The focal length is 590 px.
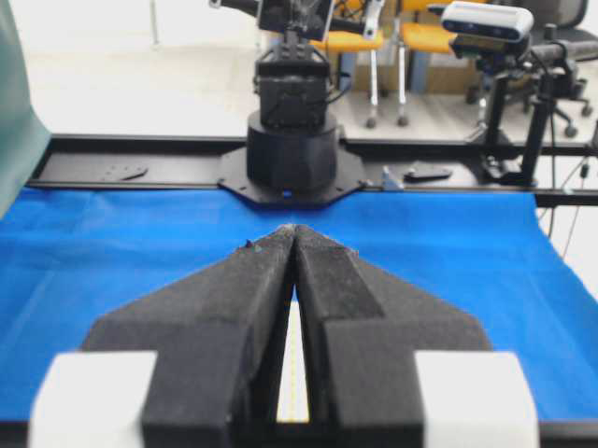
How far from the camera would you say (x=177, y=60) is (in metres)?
4.397

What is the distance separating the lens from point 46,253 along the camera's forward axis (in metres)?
0.682

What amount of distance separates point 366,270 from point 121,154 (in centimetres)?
84.0

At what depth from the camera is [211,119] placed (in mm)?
3402

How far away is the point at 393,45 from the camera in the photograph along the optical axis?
359.2 cm

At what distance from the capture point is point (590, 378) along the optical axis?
0.523 m

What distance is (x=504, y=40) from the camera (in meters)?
0.715

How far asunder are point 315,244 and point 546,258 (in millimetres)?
618

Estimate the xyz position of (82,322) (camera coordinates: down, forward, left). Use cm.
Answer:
(10.0, 57.9, 20.3)

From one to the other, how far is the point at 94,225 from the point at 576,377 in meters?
0.556

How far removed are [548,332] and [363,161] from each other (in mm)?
403

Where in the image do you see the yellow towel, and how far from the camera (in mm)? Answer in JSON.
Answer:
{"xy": [292, 373], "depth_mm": 513}

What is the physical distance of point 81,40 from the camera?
4.333m

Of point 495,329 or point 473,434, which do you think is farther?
point 495,329

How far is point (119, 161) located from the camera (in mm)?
885

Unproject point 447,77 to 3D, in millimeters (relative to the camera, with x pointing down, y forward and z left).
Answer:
(-905, 3749, -996)

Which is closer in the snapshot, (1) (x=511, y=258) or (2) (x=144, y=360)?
(2) (x=144, y=360)
